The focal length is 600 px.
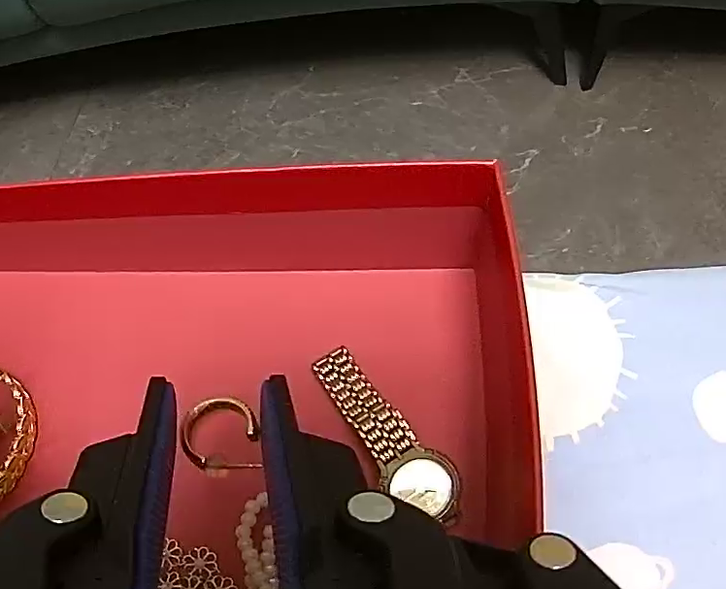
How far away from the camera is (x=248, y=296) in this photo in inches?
7.65

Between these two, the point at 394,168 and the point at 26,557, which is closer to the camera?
the point at 26,557

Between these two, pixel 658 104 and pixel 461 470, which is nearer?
pixel 461 470

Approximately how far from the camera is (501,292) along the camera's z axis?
153 millimetres

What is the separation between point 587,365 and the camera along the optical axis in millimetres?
177

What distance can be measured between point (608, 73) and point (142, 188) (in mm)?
839

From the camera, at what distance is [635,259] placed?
0.652 meters

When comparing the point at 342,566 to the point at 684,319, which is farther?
the point at 684,319

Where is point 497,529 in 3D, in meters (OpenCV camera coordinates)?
(0.036, 0.058, 0.140)

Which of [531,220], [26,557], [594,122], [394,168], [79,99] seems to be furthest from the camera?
[79,99]

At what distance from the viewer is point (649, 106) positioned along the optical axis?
0.774 m

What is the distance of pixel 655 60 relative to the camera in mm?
823

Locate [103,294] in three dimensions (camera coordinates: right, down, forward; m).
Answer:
(-0.091, 0.001, 0.197)

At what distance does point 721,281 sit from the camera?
0.618 ft

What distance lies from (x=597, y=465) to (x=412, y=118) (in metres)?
0.685

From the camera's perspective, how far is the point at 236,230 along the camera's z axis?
18.1 centimetres

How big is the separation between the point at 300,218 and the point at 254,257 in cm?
2.5

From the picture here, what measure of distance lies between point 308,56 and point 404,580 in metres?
0.896

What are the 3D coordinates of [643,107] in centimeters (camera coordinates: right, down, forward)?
(42.1, -25.2, 77.3)

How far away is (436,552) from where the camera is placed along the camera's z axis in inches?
2.90

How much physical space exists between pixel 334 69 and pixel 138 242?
0.733m

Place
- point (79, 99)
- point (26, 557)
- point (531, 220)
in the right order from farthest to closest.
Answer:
point (79, 99) > point (531, 220) > point (26, 557)

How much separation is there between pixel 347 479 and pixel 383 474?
66 millimetres
